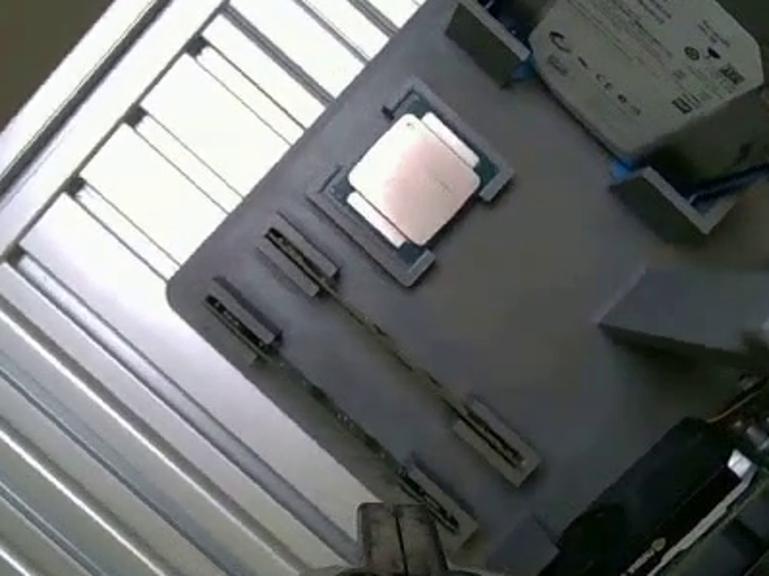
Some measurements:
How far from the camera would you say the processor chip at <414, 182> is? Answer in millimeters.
I'd say 303 mm.
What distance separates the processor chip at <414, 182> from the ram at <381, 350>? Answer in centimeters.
Estimated: 7.1 cm.
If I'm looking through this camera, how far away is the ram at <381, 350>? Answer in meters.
It's roughly 0.319 m from the lens.
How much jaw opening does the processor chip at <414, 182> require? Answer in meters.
The processor chip at <414, 182>: about 0.042 m.
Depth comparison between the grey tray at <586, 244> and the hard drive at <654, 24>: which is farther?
The more distant is the grey tray.
